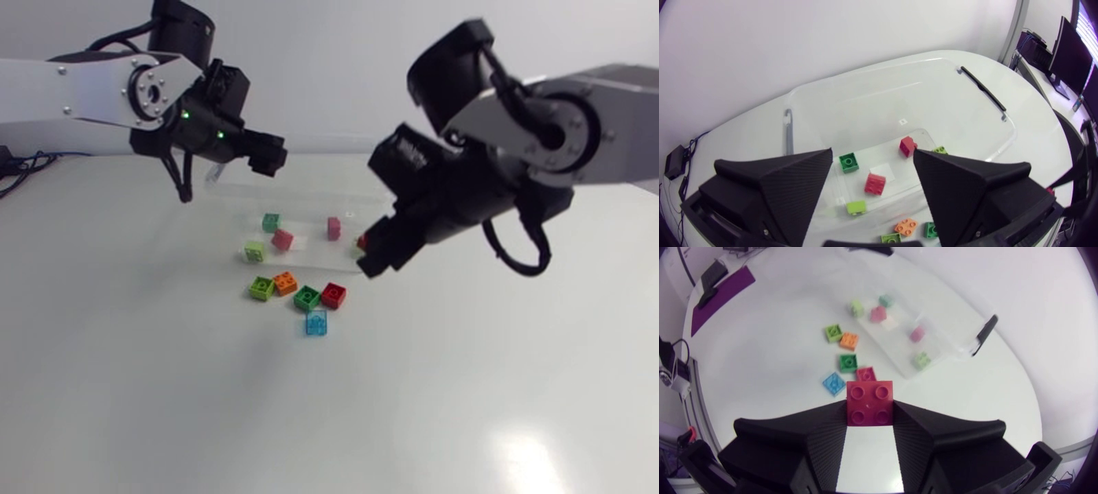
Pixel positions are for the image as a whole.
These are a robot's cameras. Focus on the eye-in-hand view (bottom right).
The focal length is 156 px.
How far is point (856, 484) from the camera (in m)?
0.22
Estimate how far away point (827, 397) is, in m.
0.28
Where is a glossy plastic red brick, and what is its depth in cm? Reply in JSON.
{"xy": [870, 404], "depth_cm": 9.8}
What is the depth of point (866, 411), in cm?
9.8
